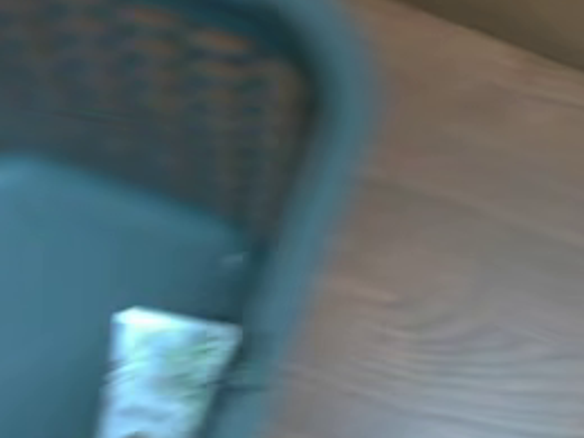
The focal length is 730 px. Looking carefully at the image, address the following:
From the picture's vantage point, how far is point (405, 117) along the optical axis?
60.6 cm

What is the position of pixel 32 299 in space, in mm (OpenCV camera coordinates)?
(-169, 54, 521)

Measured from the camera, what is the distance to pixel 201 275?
0.527 meters

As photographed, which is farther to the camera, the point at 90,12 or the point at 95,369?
the point at 95,369

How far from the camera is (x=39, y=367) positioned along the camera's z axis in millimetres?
505

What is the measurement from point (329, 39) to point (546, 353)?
0.344 m

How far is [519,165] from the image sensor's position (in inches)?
23.35

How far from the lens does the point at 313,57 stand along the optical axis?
311 millimetres

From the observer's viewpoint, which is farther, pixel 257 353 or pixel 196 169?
pixel 196 169

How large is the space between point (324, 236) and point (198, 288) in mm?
264

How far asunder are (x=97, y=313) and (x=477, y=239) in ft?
0.931

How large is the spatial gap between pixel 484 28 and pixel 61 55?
376 mm

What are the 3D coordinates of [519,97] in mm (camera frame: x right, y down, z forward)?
(198, -107, 616)

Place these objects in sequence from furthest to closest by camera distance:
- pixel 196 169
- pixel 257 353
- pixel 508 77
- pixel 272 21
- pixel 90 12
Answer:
pixel 508 77 → pixel 196 169 → pixel 90 12 → pixel 272 21 → pixel 257 353

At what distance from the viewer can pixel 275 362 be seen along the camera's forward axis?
25.7 cm

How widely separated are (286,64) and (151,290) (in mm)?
238

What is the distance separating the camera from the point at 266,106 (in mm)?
381

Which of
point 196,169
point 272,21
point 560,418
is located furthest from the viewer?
point 560,418

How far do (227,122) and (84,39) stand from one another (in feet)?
0.269

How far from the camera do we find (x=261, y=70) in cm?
35.6

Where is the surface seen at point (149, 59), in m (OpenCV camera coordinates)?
(-0.071, -0.082, 0.392)

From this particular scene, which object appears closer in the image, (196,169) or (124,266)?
(196,169)

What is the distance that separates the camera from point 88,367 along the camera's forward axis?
0.505 m
